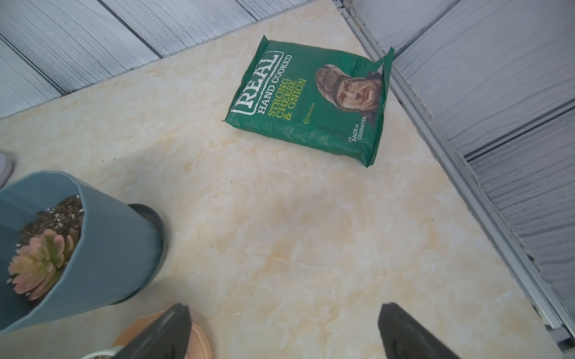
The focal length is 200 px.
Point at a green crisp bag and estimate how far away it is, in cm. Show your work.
Position in the image: (310, 97)
Edges: (248, 68), (383, 108)
Apparent size = √((383 - 248)² + (108 - 68)²) = 141 px
True size ≈ 24.0 cm
Distance = focal length × true size / apparent size = 200 × 24.0 / 141 = 34.0 cm
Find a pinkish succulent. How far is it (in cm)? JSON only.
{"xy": [46, 247], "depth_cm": 19.6}
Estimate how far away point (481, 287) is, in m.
0.22
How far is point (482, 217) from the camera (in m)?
0.28
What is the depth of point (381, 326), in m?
0.09
